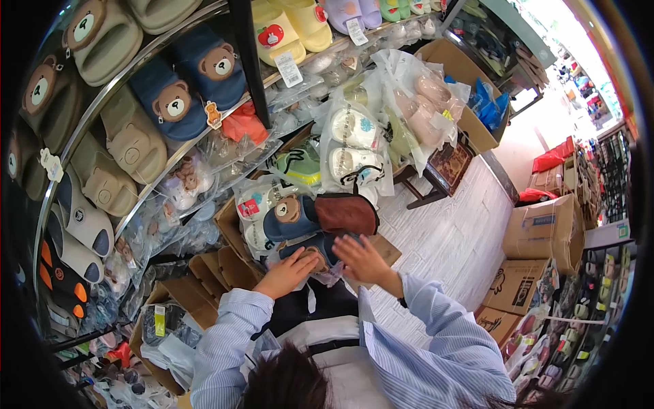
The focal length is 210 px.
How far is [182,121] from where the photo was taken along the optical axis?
0.34 meters

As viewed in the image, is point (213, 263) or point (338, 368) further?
point (213, 263)

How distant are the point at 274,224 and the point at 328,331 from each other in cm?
31.0

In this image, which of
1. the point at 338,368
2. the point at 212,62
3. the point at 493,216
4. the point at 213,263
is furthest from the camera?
the point at 493,216

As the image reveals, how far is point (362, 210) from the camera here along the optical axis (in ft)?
1.78

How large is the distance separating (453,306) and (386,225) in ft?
3.53

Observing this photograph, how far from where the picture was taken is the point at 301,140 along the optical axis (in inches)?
29.40

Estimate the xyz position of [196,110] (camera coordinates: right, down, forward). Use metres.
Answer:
(-0.271, -0.172, 0.354)

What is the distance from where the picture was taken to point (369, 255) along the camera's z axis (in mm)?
484

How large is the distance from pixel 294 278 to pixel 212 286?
66.2 centimetres

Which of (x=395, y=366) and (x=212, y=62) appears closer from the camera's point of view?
(x=395, y=366)

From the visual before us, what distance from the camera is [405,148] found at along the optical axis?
67.6cm

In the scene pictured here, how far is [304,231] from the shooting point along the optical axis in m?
0.53

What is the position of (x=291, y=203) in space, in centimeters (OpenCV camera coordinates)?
(-8.5, 3.0, 52.5)

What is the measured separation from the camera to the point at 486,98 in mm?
1102

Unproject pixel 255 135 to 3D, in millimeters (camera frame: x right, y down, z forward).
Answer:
(-191, -154, 535)

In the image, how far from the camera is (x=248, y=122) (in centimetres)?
50.6

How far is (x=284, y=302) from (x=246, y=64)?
782 millimetres

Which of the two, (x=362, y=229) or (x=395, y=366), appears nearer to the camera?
(x=395, y=366)

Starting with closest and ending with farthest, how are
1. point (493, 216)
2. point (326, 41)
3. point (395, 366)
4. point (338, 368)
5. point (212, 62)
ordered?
1. point (395, 366)
2. point (338, 368)
3. point (212, 62)
4. point (326, 41)
5. point (493, 216)

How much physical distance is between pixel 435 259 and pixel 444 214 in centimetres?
36.4

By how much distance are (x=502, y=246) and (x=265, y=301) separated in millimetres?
2173

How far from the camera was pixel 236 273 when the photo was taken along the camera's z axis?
95.6 centimetres
